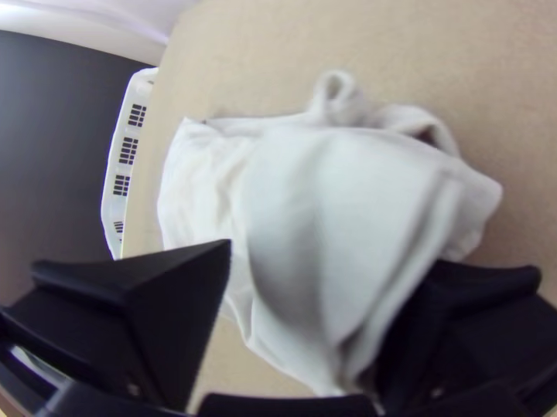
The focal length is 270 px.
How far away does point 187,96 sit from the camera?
1.123ft

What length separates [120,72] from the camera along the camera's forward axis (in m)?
1.130

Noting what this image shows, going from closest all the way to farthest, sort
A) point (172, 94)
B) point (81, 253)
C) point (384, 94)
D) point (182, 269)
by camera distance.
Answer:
point (182, 269) < point (384, 94) < point (172, 94) < point (81, 253)

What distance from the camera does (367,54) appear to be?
14.9 cm

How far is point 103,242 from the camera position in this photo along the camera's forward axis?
1.361m

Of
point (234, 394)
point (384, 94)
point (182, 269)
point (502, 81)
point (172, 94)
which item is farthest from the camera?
point (172, 94)

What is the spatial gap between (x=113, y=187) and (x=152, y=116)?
563 mm

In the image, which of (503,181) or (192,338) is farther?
(503,181)

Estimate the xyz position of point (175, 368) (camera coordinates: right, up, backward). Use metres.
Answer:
(-0.029, -0.046, -0.061)

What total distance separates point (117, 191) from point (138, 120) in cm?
28.4

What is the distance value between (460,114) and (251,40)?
226 millimetres

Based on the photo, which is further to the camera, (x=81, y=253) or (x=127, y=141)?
(x=81, y=253)

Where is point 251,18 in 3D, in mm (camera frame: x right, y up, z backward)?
(-33, 216, -246)

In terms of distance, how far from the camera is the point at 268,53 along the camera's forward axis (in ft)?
0.727

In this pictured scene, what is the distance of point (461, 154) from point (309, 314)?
108 millimetres

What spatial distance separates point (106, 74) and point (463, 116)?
5.136 ft

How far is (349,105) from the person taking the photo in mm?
108

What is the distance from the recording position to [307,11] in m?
0.187

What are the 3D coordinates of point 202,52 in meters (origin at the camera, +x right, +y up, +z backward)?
(-0.114, 0.222, -0.326)

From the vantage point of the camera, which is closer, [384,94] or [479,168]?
[479,168]

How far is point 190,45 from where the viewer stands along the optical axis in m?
0.363

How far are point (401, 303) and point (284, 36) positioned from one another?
233 mm

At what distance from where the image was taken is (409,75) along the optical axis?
130 millimetres
